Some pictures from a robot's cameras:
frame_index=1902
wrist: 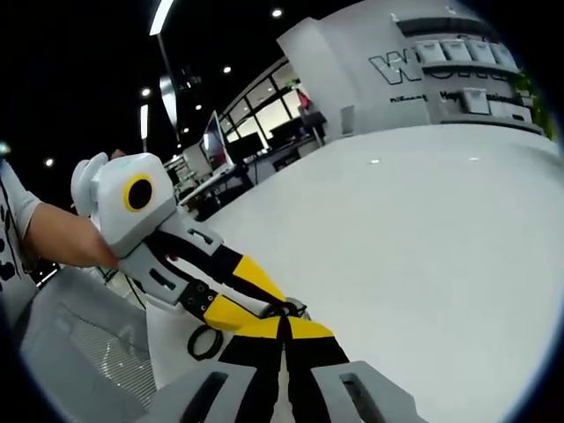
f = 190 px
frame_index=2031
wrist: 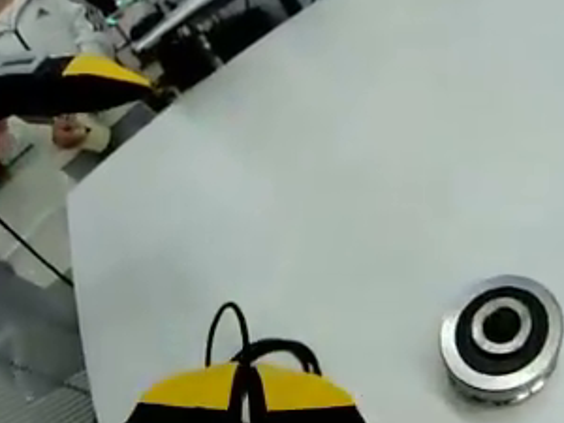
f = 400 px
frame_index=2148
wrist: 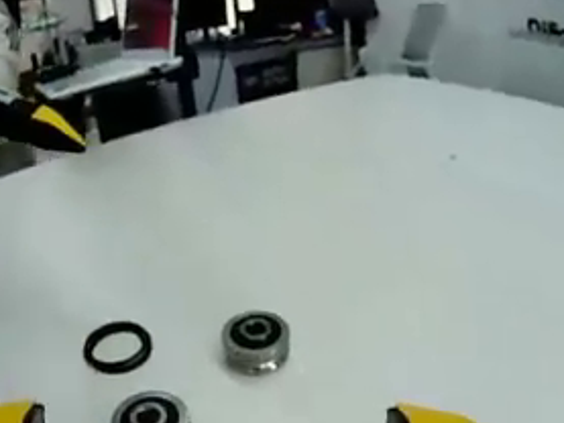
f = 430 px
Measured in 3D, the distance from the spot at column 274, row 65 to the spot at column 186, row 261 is 2019 mm.
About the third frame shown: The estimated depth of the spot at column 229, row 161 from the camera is 573 mm.
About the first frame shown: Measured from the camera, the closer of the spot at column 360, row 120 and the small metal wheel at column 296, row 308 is the small metal wheel at column 296, row 308.
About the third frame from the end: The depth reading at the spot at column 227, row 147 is 643 mm.
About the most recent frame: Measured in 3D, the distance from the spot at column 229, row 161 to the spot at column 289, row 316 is 319 mm.
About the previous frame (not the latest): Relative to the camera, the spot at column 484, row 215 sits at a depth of 166 mm.
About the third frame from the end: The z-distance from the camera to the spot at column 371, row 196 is 270 mm.
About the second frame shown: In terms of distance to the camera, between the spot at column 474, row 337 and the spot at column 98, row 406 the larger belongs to the spot at column 98, row 406.
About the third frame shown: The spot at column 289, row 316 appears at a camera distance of 297 mm.
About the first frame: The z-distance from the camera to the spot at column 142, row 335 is 196 mm.
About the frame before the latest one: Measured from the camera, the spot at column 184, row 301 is 225 mm away.
